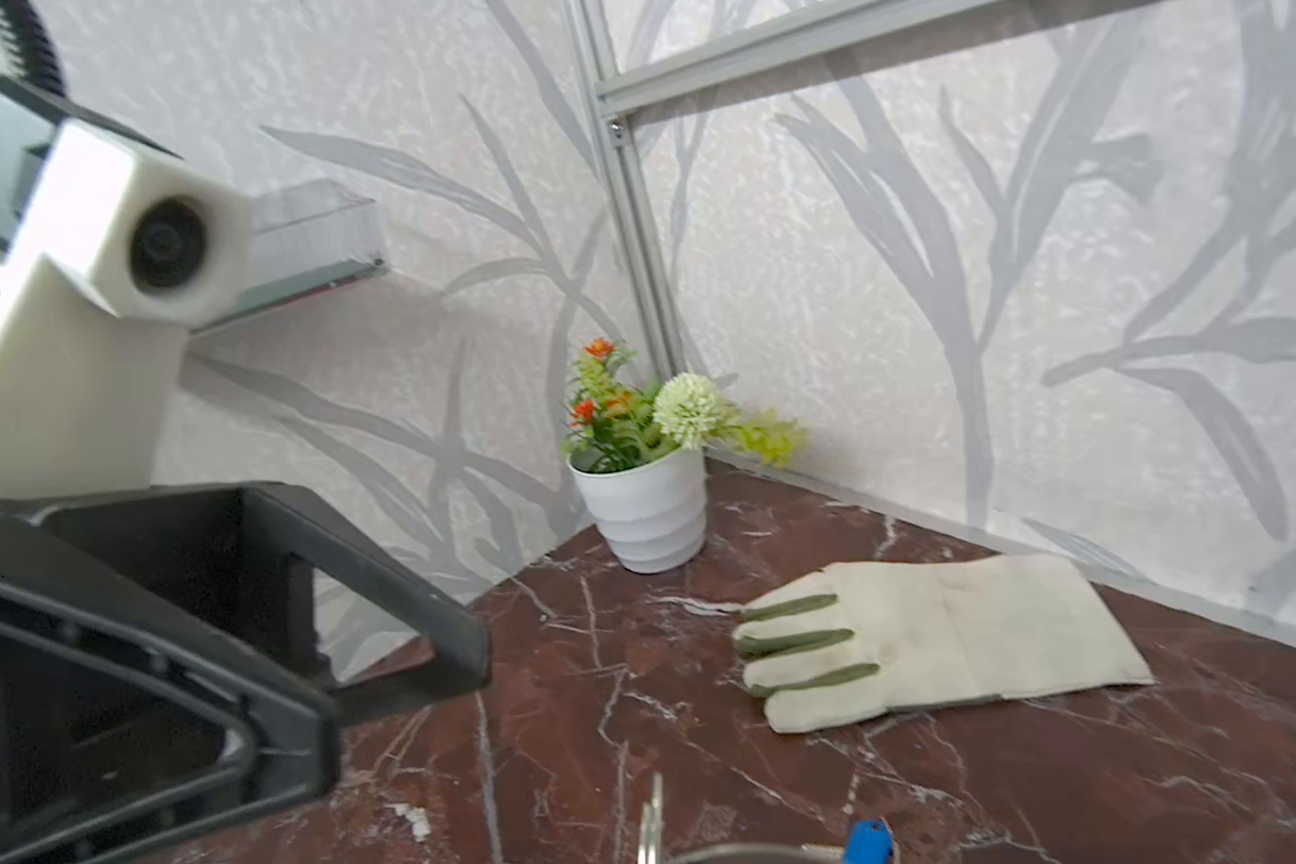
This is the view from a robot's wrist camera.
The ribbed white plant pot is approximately 11 centimetres in width.
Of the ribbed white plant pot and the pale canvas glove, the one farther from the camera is the ribbed white plant pot.
